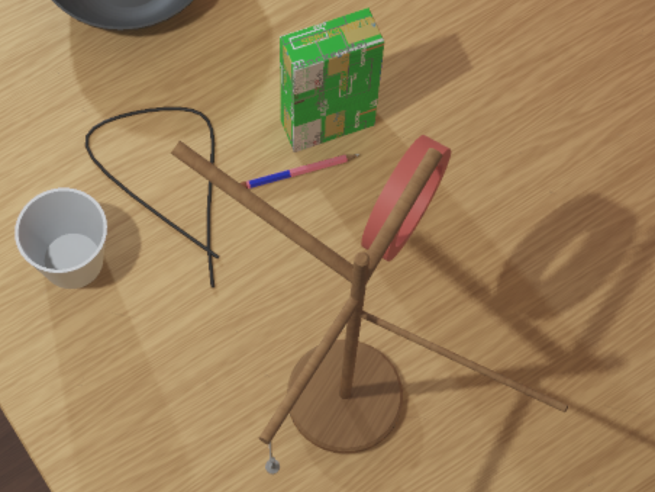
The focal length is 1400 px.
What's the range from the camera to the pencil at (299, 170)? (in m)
1.41
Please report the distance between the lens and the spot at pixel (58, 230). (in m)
1.37
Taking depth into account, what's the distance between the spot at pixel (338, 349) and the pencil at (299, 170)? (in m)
0.19
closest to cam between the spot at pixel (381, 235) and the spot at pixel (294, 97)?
spot at pixel (381, 235)
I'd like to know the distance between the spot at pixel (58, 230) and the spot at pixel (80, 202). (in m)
0.06
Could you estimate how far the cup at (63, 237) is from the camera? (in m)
1.38
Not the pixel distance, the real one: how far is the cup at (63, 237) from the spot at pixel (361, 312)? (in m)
0.41
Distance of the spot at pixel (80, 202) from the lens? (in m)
1.33
